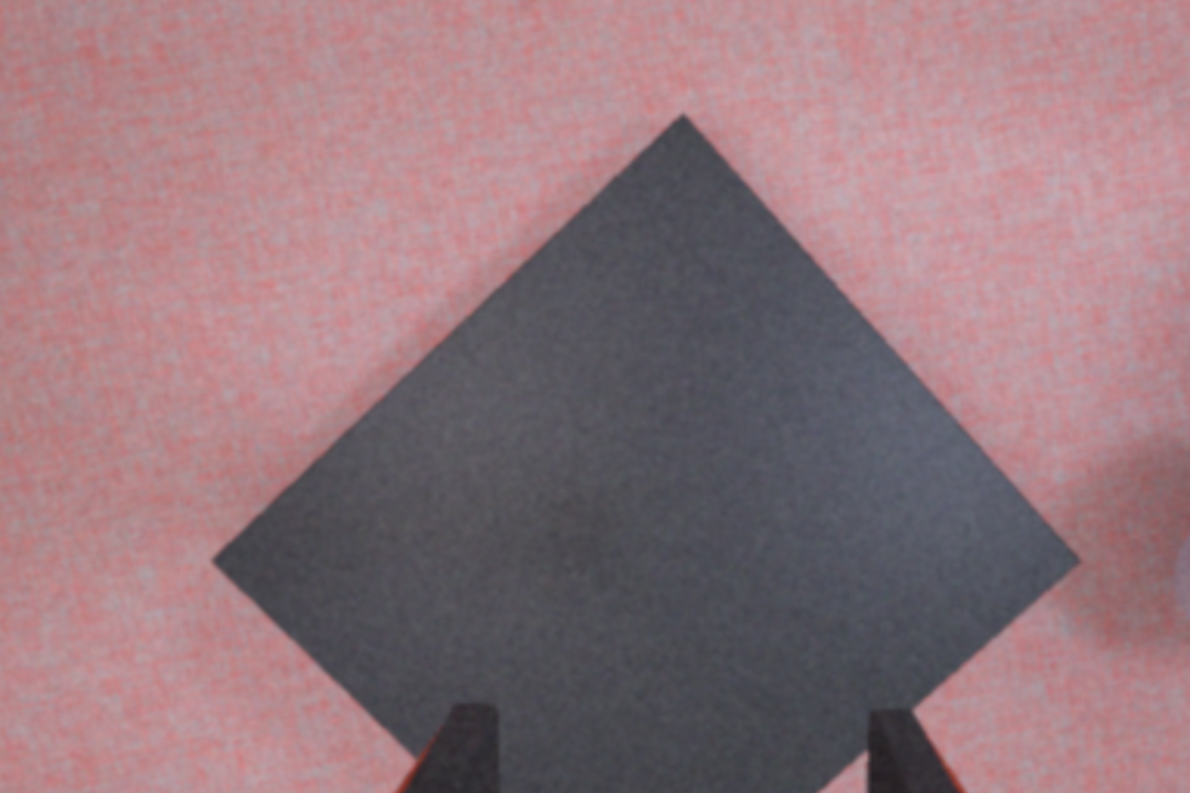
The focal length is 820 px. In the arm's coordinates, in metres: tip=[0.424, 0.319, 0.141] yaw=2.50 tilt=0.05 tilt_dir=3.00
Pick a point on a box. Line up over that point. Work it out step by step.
Box: pixel (652, 540)
Going straight down, the gripper lands at: (667, 573)
Offset right in the image ≈ -0.005 m
Offset up in the image ≈ 0.011 m
Image right, in the arm's axes = (cos(yaw), sin(yaw)) = (cos(2.50), sin(2.50)) = (-0.801, 0.598)
Image up, in the arm's axes = (-sin(yaw), cos(yaw)) = (-0.598, -0.801)
Move = offset right * image right + offset up * image up = -0.005 * (-0.801, 0.598) + 0.011 * (-0.598, -0.801) = (-0.003, -0.012) m
Target = tip + move = (0.424, 0.319) + (-0.003, -0.012) = (0.421, 0.307) m
Length of the move = sqrt((-0.003)^2 + (-0.012)^2) = 0.012 m
Lined up already (within 0.02 m)? 0.012 < 0.02, so yes
